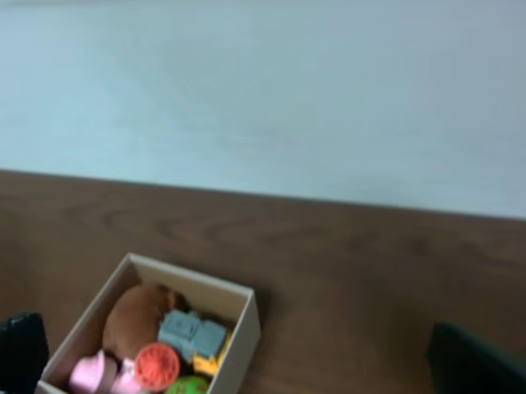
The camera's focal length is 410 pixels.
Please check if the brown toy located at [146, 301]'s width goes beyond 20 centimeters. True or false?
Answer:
false
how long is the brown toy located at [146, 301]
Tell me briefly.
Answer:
close to 10.1 centimeters
